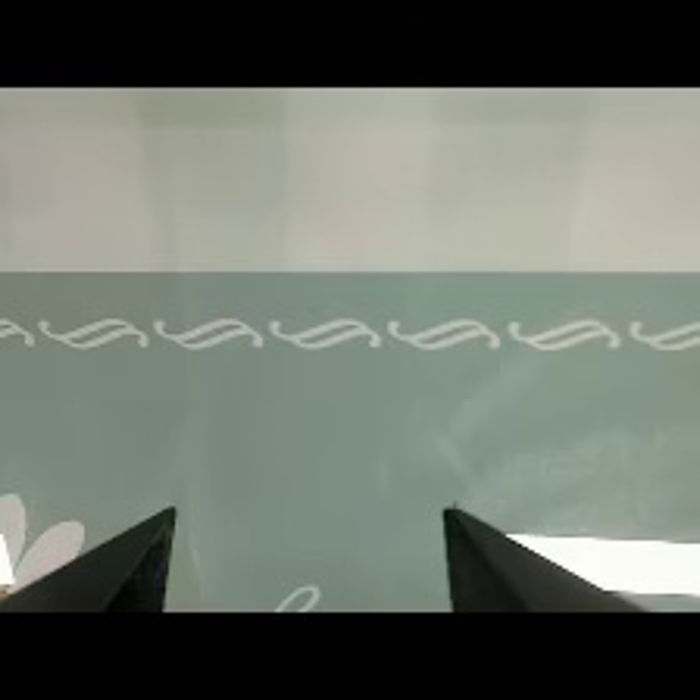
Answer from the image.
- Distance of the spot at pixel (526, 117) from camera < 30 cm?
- Yes
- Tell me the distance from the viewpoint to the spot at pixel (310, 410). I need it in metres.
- Approx. 0.244 m
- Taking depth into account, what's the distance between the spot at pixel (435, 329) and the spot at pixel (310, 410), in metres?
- Approx. 0.050 m
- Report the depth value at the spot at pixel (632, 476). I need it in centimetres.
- Approx. 25.0 cm
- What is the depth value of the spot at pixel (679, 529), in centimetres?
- Approx. 25.8 cm
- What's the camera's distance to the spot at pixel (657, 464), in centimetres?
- Approx. 24.8 cm
